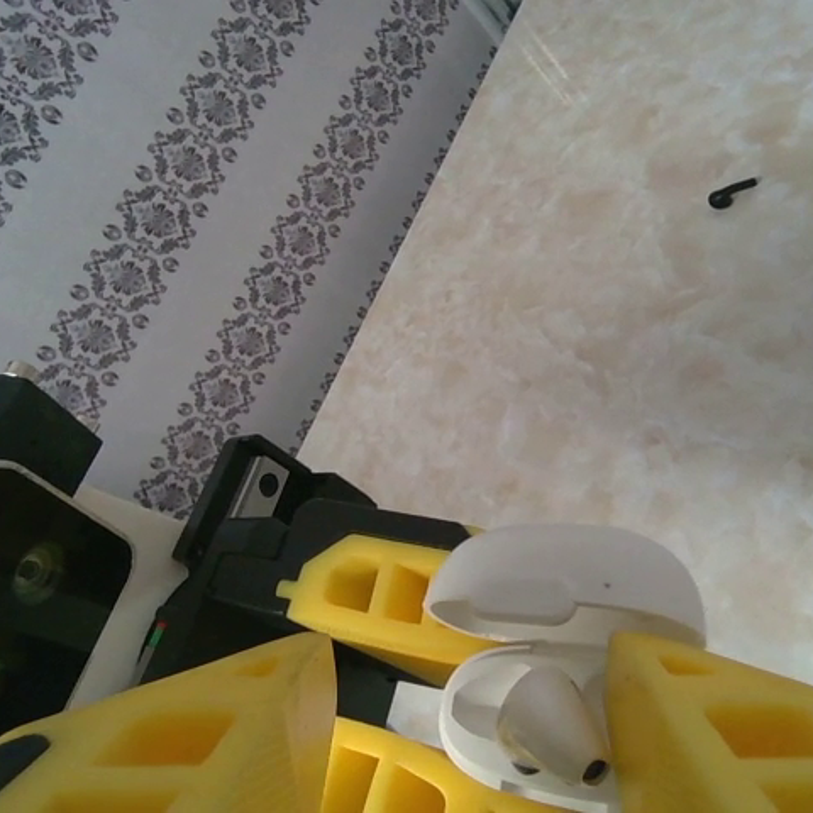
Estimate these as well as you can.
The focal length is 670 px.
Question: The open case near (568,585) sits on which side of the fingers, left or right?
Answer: right

